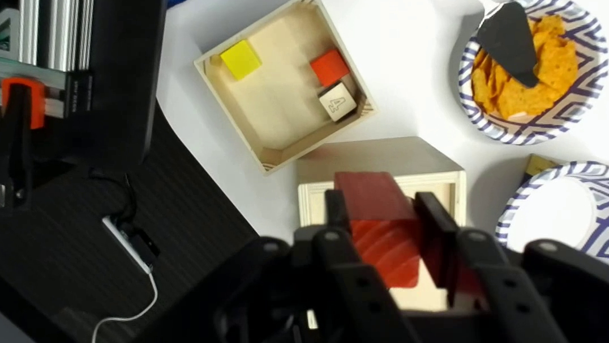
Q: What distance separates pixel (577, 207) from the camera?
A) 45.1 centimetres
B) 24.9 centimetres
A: A) 45.1 centimetres
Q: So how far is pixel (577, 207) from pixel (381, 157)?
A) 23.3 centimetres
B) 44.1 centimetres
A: A) 23.3 centimetres
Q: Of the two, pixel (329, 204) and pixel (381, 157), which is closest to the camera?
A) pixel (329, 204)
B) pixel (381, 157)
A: A) pixel (329, 204)
